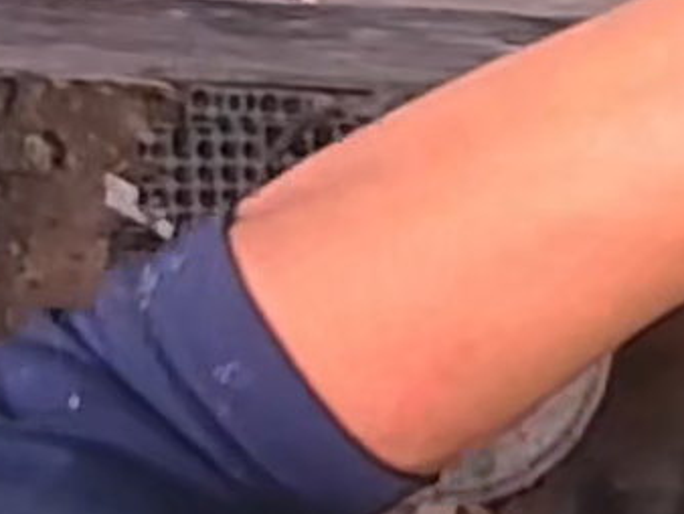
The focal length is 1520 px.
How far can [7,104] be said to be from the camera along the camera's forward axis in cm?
163.3

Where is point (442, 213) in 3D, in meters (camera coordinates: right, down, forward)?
(0.019, -0.008, 0.289)

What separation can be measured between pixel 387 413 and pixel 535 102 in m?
0.07

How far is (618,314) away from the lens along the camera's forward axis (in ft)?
0.95

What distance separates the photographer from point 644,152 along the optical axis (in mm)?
277

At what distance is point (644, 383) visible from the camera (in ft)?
4.48

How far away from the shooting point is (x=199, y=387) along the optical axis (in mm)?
301

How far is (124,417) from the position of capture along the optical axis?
0.986 ft

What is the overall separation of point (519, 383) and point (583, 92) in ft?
0.19

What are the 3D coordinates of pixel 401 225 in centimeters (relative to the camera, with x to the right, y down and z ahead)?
(1.2, -0.6, 29.2)

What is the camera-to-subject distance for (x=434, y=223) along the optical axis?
0.950 ft

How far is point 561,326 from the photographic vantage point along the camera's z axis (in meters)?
0.29

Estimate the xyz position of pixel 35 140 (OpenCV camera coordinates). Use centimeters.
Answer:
(-32.6, -12.4, 162.5)

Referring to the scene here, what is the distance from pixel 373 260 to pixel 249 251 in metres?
0.03

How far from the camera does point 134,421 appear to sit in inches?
11.82
